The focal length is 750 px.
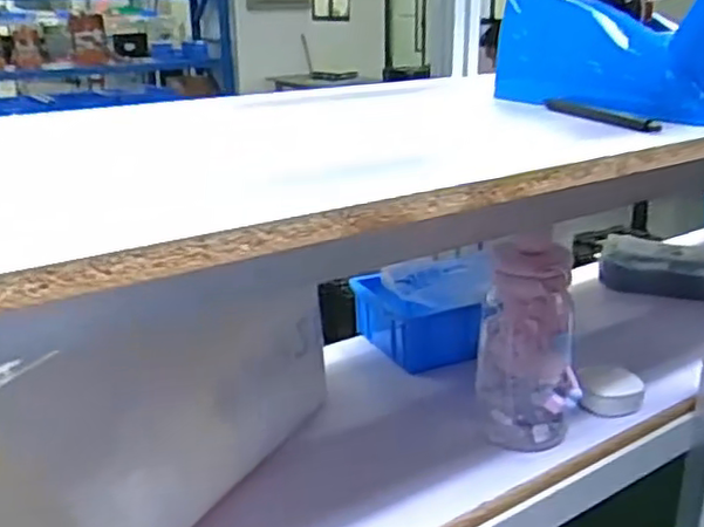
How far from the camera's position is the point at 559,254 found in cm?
59.3

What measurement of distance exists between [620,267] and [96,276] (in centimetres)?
75.5

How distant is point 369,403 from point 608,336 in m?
0.371

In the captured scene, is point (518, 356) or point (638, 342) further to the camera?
point (638, 342)

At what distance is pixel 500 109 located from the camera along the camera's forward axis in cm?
66.1

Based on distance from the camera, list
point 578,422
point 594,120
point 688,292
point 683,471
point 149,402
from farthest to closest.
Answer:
point 688,292, point 683,471, point 578,422, point 594,120, point 149,402

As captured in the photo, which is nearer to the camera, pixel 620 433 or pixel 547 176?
pixel 547 176

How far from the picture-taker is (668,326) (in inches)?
32.48

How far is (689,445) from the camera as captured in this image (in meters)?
0.693

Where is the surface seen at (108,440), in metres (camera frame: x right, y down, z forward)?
(-0.145, 0.105, 0.450)

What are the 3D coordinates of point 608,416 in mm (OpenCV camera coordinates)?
(223, 133, 652)

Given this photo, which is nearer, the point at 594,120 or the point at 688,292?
the point at 594,120

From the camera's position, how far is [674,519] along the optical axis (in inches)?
28.73

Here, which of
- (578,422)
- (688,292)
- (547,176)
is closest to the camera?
(547,176)

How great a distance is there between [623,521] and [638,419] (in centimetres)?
15.5

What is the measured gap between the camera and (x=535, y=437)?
0.615 m

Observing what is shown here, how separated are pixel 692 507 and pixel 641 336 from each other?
8.48 inches

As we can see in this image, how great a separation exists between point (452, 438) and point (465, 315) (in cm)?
12.6

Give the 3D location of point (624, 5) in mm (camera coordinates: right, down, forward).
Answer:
(218, -206, 596)

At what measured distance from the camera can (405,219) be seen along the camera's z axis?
376mm

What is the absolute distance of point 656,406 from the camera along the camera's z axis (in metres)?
0.701

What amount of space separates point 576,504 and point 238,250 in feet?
1.441

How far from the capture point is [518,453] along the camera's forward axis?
0.623 metres
